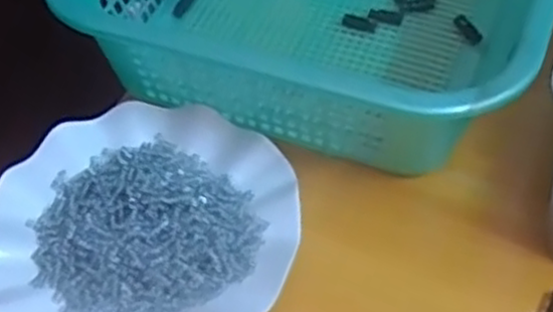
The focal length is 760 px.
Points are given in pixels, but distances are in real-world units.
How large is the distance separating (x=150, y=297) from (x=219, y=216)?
64 millimetres

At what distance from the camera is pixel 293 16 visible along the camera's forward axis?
0.58 meters

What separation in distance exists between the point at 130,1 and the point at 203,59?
0.13m

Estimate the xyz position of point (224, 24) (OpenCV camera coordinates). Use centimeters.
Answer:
(-3.9, -9.9, 57.5)

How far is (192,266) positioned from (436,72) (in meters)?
0.23

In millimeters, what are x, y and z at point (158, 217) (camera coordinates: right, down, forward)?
(-70, 37, 445)

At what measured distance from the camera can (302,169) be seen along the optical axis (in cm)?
49.3

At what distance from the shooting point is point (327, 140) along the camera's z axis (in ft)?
1.56

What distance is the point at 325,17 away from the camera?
1.886 feet

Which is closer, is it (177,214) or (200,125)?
(177,214)

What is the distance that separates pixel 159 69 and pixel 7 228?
0.14 meters

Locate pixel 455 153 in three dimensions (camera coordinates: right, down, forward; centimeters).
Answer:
(11.4, -0.1, 49.4)

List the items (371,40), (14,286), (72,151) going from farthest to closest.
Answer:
1. (371,40)
2. (72,151)
3. (14,286)

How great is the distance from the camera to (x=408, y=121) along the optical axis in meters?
0.44

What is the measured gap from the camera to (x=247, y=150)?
1.573 feet

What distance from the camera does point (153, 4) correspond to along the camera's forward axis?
56.8 centimetres

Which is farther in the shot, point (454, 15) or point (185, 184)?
point (454, 15)

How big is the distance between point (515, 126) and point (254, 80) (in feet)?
0.55

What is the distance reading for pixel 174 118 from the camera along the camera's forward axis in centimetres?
50.3

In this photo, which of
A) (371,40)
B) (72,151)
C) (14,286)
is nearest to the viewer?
(14,286)

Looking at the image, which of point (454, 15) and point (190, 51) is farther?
point (454, 15)

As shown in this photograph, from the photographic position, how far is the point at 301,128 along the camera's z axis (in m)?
0.48
